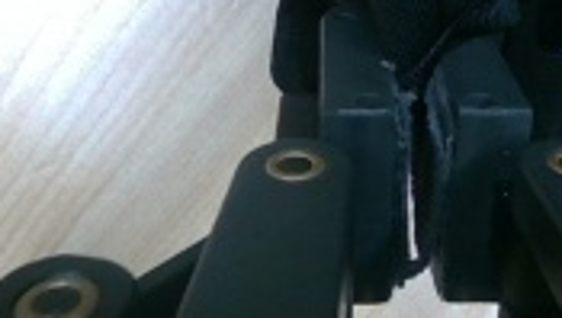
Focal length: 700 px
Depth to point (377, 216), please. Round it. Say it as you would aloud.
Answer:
Nine centimetres.
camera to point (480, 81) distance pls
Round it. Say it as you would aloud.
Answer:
Nine centimetres.
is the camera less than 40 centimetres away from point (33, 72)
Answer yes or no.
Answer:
Yes.
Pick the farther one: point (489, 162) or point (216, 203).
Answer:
Point (216, 203).
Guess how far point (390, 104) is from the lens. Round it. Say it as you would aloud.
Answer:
Nine centimetres.
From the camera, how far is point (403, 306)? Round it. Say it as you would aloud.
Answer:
Seventeen centimetres.
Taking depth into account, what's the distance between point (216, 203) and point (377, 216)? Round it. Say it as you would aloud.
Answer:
Nine centimetres.
